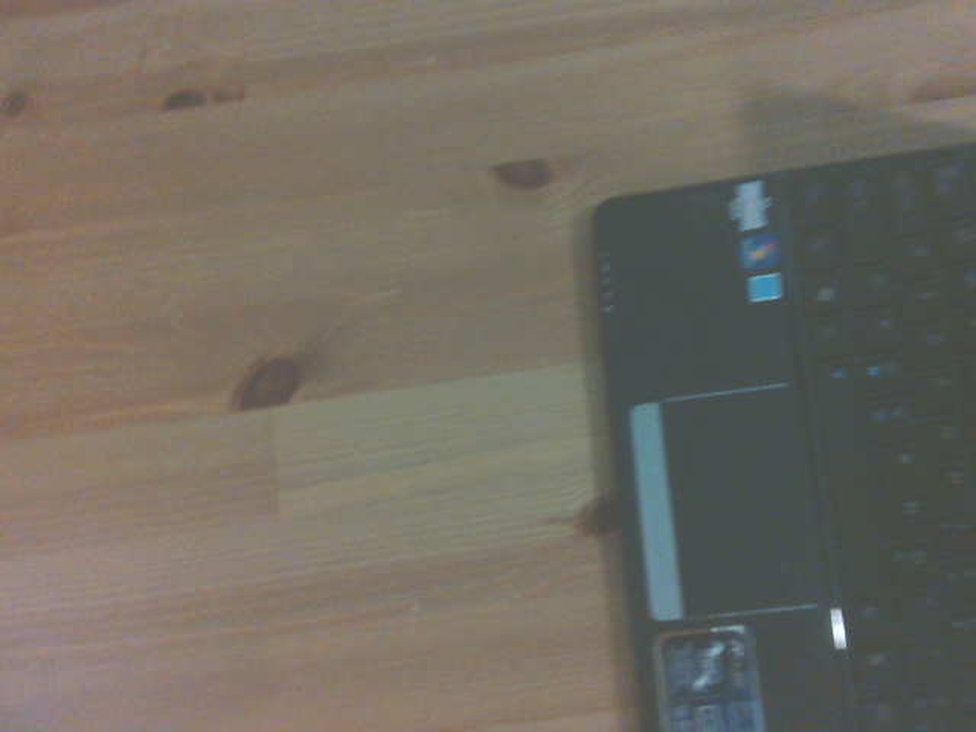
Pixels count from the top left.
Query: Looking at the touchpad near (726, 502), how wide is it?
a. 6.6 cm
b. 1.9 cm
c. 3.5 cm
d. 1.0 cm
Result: a
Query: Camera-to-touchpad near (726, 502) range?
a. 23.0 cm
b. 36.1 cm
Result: b
